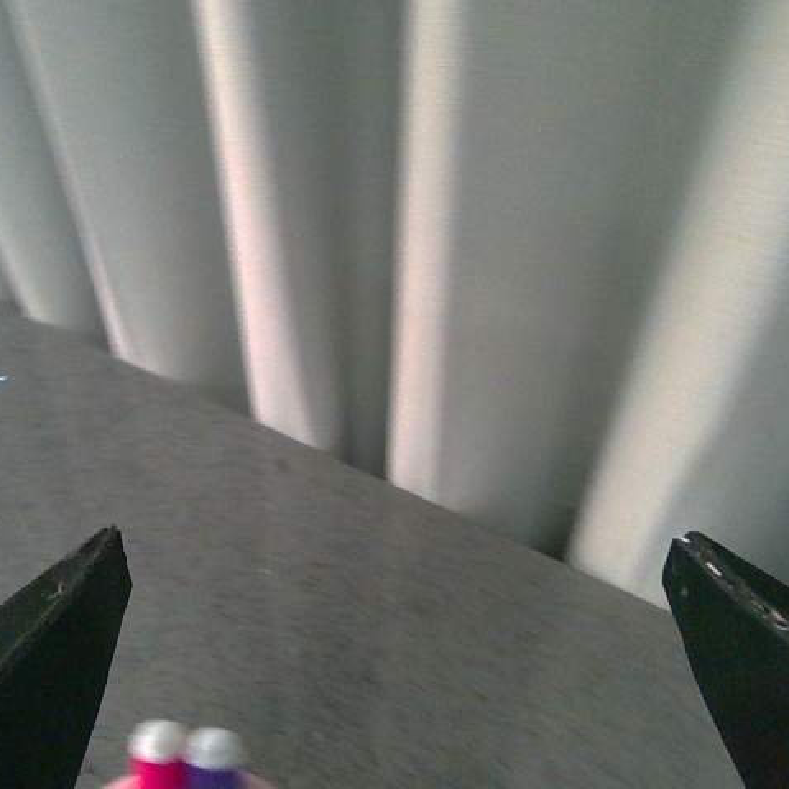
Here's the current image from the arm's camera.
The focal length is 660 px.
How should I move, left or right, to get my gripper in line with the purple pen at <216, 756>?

left

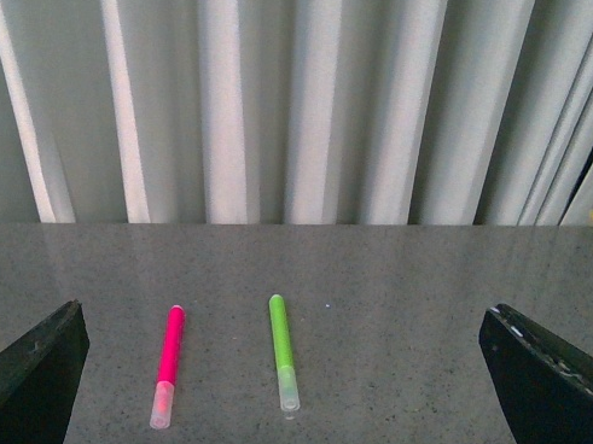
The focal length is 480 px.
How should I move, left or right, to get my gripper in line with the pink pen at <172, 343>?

left

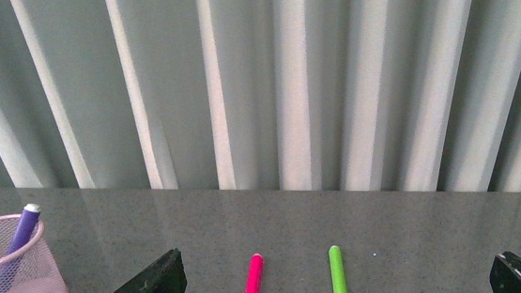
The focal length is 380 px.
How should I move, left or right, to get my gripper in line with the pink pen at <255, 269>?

left

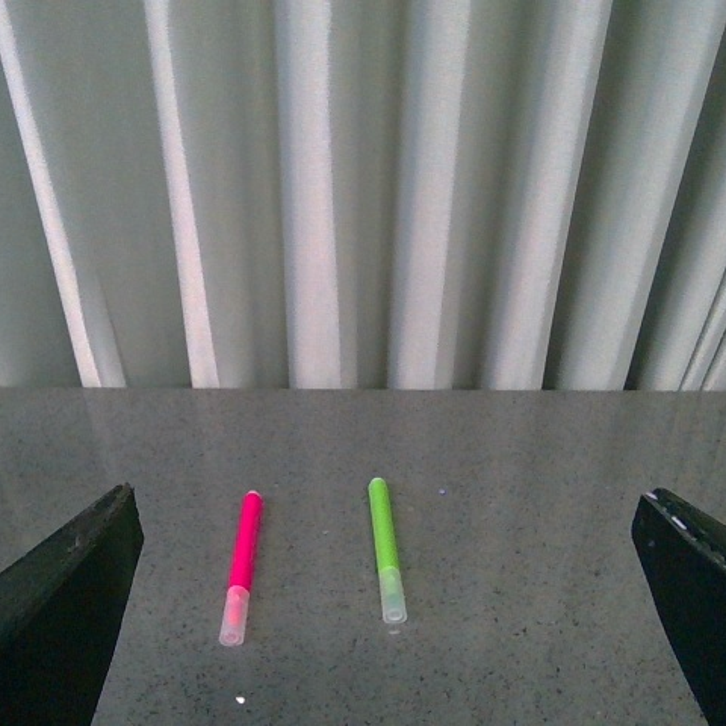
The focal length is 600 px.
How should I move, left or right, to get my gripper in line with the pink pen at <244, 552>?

left

